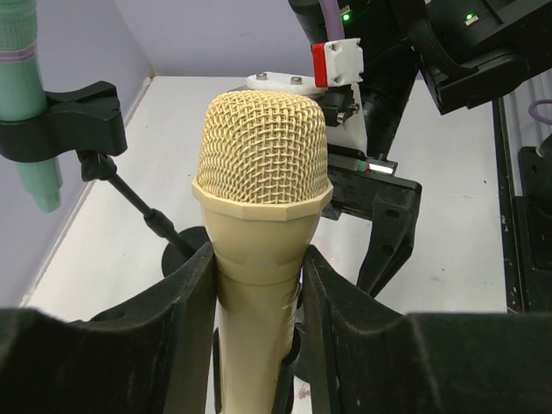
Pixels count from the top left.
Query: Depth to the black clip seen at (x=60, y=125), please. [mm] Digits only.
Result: 266
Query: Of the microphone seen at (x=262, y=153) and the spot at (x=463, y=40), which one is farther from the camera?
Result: spot at (x=463, y=40)
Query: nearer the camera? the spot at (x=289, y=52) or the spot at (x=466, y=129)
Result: spot at (x=466, y=129)
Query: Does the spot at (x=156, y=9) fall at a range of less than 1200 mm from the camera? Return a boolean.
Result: true
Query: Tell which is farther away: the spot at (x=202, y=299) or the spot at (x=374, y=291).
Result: spot at (x=374, y=291)
